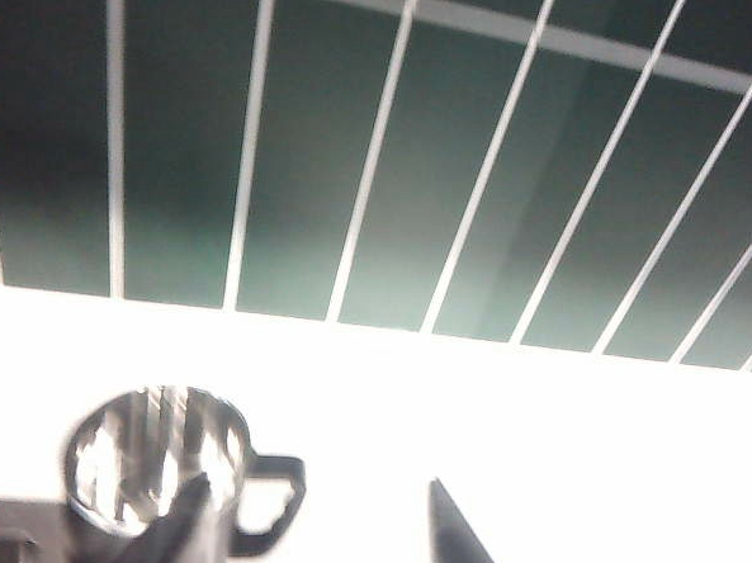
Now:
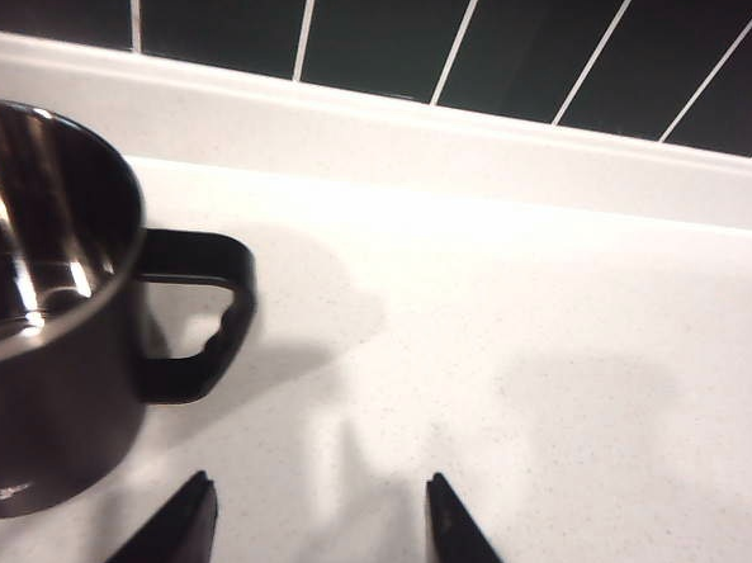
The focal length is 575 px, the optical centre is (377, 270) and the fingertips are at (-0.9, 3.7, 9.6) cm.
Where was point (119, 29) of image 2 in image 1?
[217, 298]
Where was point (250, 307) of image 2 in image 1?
[302, 493]
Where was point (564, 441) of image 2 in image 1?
out of view
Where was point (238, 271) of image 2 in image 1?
[296, 473]
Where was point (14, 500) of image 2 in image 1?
out of view
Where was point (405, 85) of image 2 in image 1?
[404, 322]
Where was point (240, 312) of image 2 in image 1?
[297, 497]
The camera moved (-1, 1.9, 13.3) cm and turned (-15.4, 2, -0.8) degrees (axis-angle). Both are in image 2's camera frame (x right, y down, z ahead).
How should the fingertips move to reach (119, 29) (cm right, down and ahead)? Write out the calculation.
Same point in image 1: (217, 298)
Lens distortion: small
With the camera's turn undone = (217, 298) rotated by (15.4, -2, 0.8) degrees = (192, 138)
Shift in y = 138 - 29 = 109 px
Pixels from centre = 138 - 270 = -132 px
Depth = (focal length * move down - pixels from centre * move ahead) / shift = (575 * 1.9 - (-132) * 13.3) / 109 = (1092.5 - (-1755.6)) / 109 = 2848.1 / 109 = 26.1 cm
Right of the camera = (x - centre x) * depth / focal length = (119 - 377) * 26.1 / 575 = -11.7 cm
Down from the camera = (y - centre y) * depth / focal length = (29 - 270) * 26.1 / 575 = -10.9 cm
Offset = (right, down, depth) - fingertips = (-11.7, -10.9, 26.1) - (-0.9, 3.7, 9.6) = (-10.8, -14.6, 16.5) cm
Would the fingertips close on that exact spot? no
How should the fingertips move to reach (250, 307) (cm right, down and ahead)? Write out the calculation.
Same point in image 1: (302, 493)
Lens distortion: small
With the camera's turn undone = (302, 493) rotated by (15.4, -2, 0.8) degrees = (285, 328)
Shift in x = 285 - 250 = 35 px
Pixels from centre = 285 - 377 = -92 px
Depth = (focal length * move right - pixels from centre * move ahead) / shift = (575 * (-1) - (-92) * 13.3) / 35 = (-575 - (-1223.6)) / 35 = 648.6 / 35 = 18.5 cm
Right of the camera = (x - centre x) * depth / focal length = (250 - 377) * 18.5 / 575 = -4.1 cm
Down from the camera = (y - centre y) * depth / focal length = (307 - 270) * 18.5 / 575 = 1.2 cm
Offset = (right, down, depth) - fingertips = (-4.1, 1.2, 18.5) - (-0.9, 3.7, 9.6) = (-3.2, -2.5, 8.9) cm
Would the fingertips close on that exact spot? no
